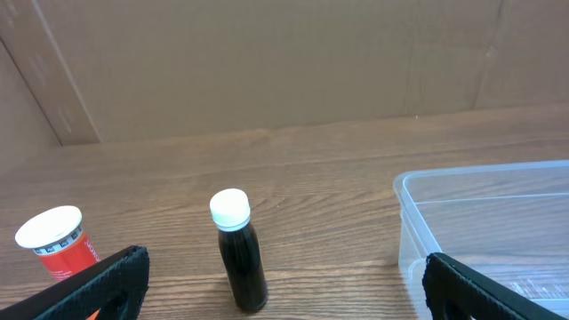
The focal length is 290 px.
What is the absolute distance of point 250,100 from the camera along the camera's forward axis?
1.911 ft

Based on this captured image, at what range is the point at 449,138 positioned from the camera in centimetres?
50.5

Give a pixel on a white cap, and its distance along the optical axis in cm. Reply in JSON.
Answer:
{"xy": [49, 226], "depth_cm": 18.3}

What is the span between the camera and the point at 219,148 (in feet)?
1.813

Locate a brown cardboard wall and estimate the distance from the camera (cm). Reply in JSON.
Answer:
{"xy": [268, 62], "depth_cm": 54.4}

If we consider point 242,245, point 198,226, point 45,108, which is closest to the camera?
point 242,245

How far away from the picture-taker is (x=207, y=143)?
578 millimetres

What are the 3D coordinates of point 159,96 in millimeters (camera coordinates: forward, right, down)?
(576, -252, -129)

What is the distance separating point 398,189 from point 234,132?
1.421 ft

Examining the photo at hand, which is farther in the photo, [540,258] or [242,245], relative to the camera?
[540,258]

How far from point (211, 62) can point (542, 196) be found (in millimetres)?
517

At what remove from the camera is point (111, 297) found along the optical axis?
0.076m

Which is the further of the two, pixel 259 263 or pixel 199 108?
pixel 199 108

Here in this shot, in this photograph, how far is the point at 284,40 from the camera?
52.4 cm

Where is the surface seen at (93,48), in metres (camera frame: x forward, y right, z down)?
(0.526, -0.353, -0.207)

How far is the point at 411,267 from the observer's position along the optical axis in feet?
0.924

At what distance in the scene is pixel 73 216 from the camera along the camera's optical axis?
189 millimetres

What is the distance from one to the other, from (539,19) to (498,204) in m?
0.463

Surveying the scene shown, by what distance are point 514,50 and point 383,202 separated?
0.434 metres
